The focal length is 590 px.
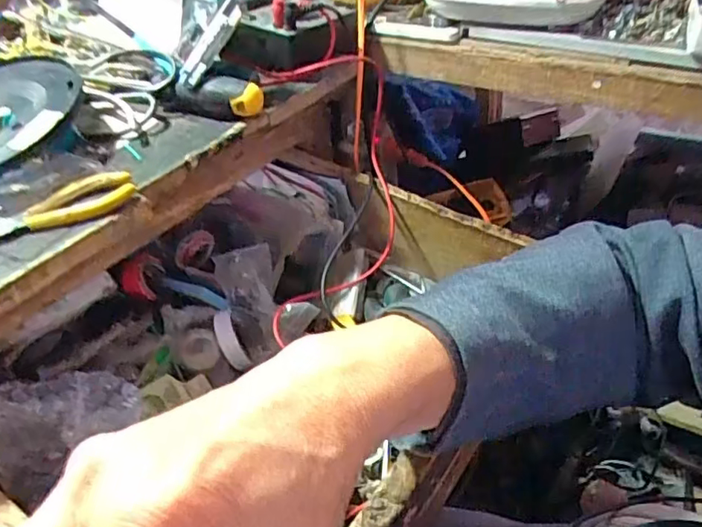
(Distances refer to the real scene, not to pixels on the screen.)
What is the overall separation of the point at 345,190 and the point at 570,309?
301 millimetres

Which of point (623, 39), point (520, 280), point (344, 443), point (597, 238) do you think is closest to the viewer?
point (344, 443)

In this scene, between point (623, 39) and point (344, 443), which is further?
point (623, 39)

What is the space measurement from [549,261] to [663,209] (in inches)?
26.43

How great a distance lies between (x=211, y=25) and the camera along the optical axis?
470 mm

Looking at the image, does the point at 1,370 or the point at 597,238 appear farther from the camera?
the point at 1,370

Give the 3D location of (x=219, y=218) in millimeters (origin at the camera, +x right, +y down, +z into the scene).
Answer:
(-123, -42, 558)

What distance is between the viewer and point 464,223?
20.20 inches

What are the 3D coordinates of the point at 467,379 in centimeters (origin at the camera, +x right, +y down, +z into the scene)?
(5.1, 5.0, 25.1)

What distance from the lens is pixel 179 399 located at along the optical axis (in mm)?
467

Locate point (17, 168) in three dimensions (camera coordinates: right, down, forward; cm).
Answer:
(-22.1, -6.3, 39.8)

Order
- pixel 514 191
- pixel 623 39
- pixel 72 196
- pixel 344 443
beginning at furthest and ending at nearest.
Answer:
1. pixel 514 191
2. pixel 623 39
3. pixel 72 196
4. pixel 344 443

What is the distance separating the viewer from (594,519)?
54.8 cm

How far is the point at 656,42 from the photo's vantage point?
1.655 feet

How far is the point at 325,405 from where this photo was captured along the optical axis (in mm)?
207

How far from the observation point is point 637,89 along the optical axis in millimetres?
476

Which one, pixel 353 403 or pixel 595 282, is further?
pixel 595 282

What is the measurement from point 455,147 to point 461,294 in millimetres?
747

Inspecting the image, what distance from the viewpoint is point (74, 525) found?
156 mm

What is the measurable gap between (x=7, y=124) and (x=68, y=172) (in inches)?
2.92

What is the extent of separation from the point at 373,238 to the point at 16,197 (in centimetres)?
30.3

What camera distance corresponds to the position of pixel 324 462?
192mm

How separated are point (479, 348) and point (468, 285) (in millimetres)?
42
